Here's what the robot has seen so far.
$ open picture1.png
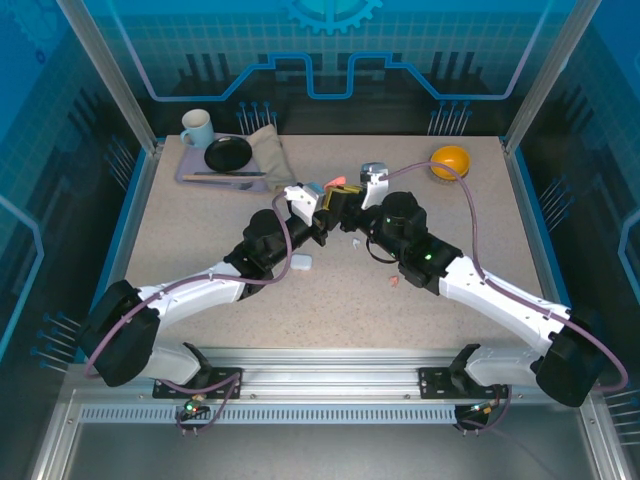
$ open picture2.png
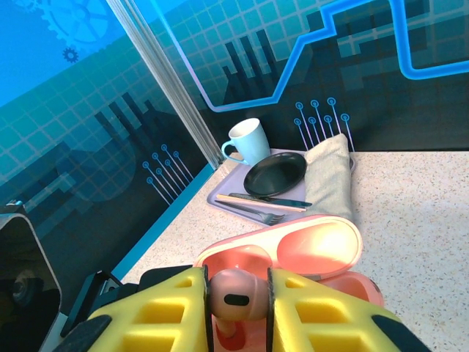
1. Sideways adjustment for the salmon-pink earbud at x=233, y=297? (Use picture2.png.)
For the salmon-pink earbud at x=233, y=297: 0.2 cm to the left.
